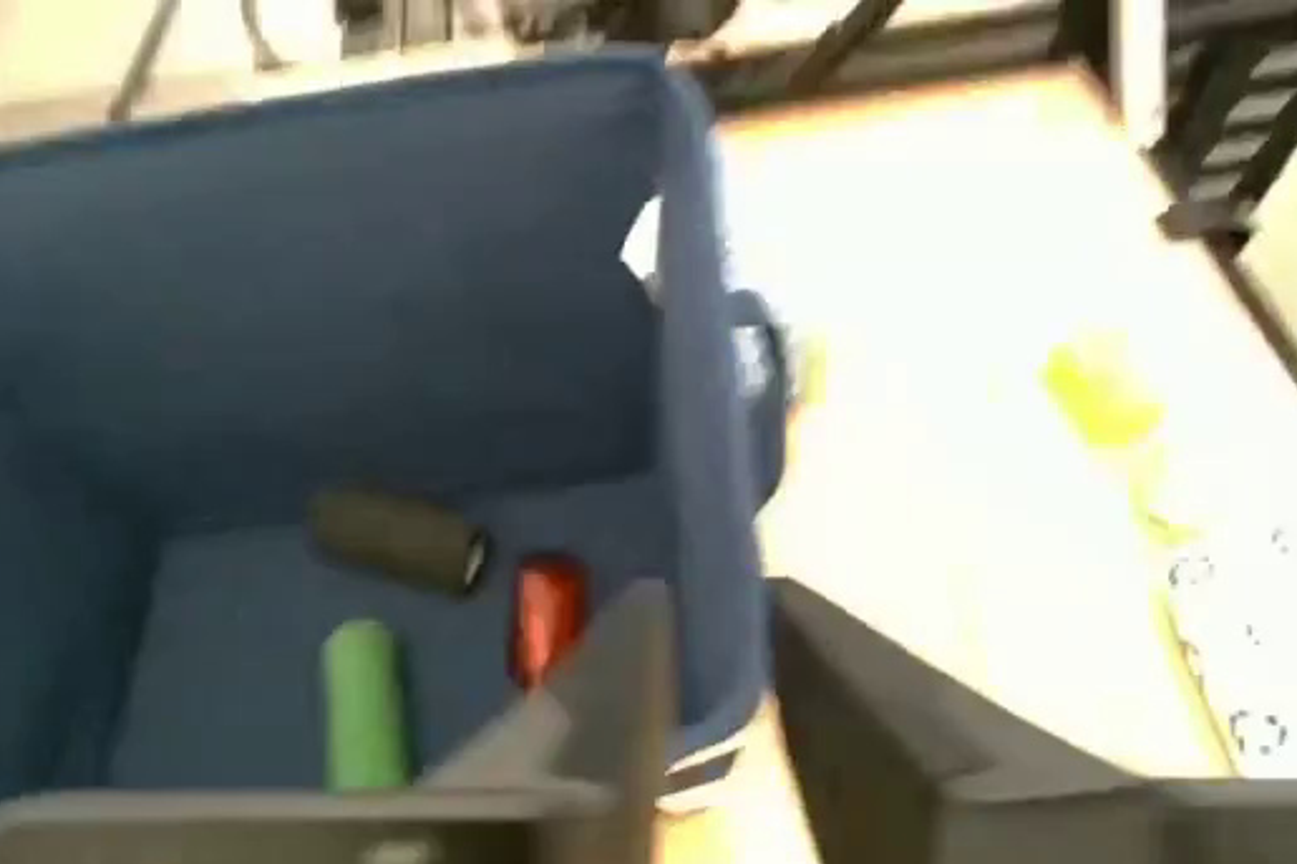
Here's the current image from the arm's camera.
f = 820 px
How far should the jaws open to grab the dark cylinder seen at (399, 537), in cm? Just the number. 4.4
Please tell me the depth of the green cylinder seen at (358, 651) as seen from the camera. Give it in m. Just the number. 0.423
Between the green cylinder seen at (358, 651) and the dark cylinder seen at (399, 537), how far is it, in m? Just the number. 0.066
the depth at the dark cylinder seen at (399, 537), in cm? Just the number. 45.6
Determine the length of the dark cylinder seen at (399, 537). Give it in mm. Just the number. 107
